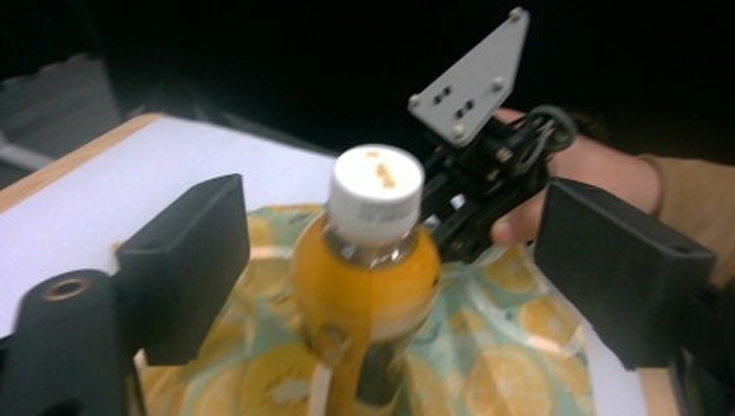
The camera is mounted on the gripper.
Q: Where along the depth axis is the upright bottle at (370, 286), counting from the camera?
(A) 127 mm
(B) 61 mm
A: A
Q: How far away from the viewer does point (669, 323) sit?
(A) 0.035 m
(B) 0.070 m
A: B
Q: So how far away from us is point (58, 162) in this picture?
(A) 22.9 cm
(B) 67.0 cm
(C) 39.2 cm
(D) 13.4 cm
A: C
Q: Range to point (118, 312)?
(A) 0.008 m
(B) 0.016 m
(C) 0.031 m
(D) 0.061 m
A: D
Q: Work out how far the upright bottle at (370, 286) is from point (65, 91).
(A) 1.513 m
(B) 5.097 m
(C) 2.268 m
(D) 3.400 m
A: C
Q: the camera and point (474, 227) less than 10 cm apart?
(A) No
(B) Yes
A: A
